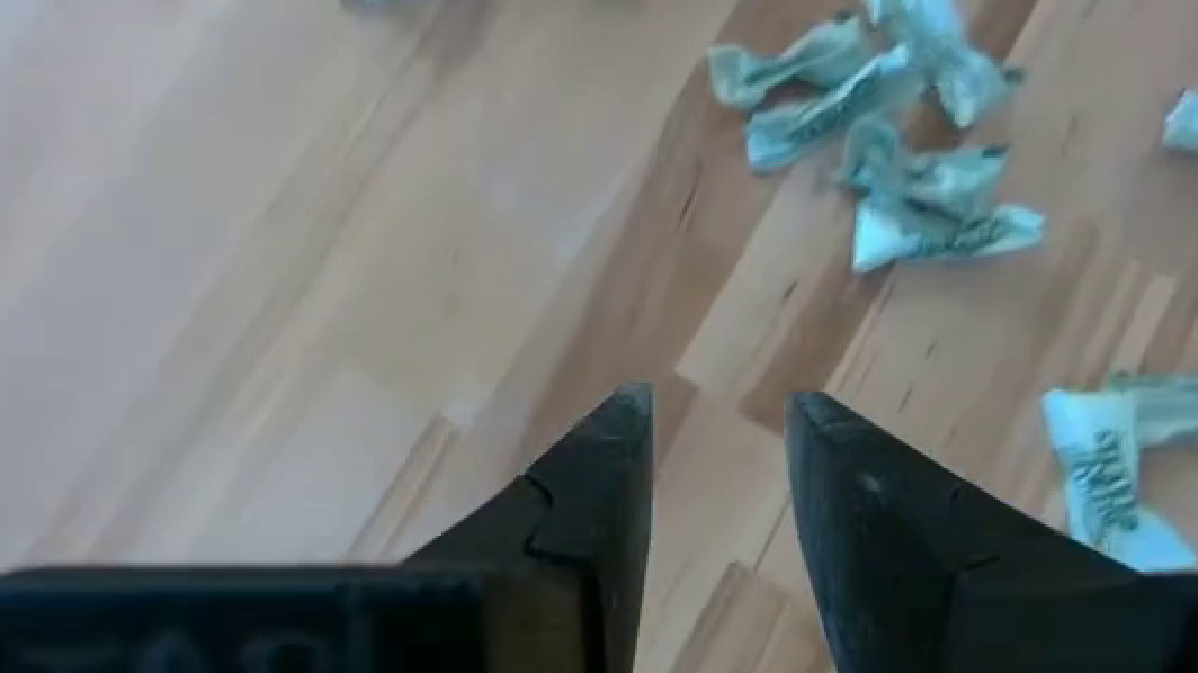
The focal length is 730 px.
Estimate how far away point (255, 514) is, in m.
0.212
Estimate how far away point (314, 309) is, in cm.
22.0
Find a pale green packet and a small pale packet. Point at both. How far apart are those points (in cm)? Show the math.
Pale green packet: pixel (789, 127), depth ≈ 23.0 cm
Small pale packet: pixel (834, 48), depth ≈ 23.4 cm
Gap across the image ≈ 3.1 cm
Depth gap = 23.4 − 23.0 = 0.4 cm
Straight-line distance = √(gap across the image² + depth gap²) = √(3.1² + 0.4²) = 3.1 cm
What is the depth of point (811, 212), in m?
0.236
